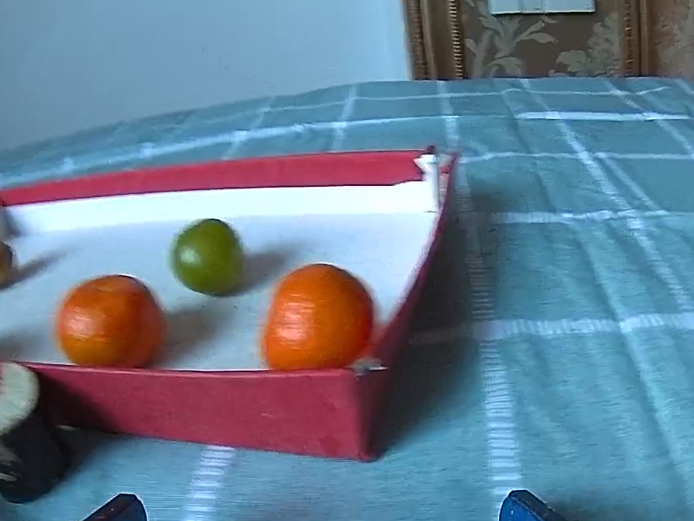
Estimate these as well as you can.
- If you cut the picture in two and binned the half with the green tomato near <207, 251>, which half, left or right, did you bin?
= left
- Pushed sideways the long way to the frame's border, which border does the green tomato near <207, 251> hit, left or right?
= right
